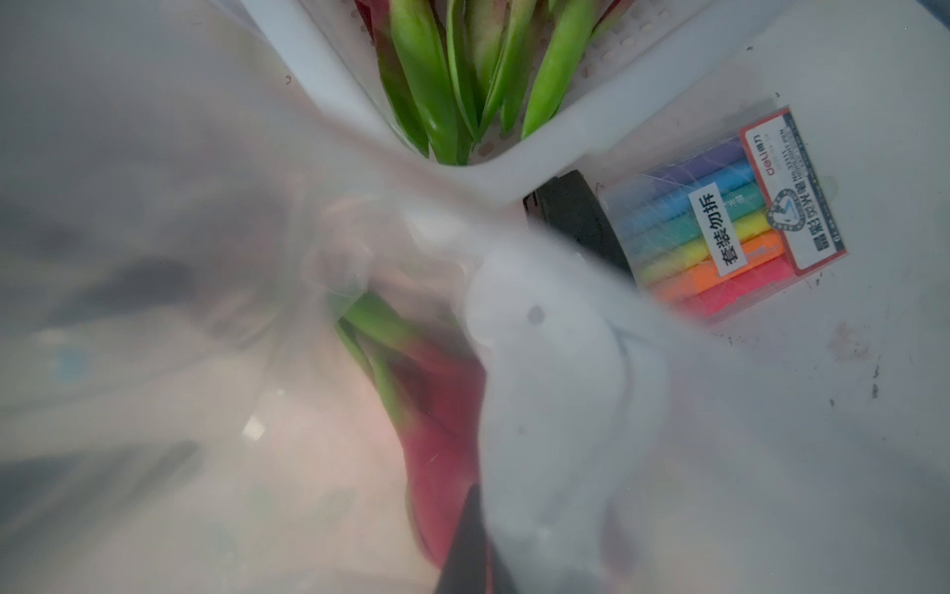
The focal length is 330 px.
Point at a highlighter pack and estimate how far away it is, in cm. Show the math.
Pixel: (724, 223)
Opposite edges: (693, 151), (759, 300)
Apparent size = √((759 - 693)² + (300 - 151)²) = 163 px
Physical size ≈ 9.7 cm
Distance from the camera = focal length · physical size / apparent size = 330 · 9.7 / 163 = 19.6 cm
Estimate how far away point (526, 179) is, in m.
0.11
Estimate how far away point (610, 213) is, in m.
0.21
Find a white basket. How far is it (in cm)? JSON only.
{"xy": [668, 42], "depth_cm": 11.1}
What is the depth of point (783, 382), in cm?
22.1
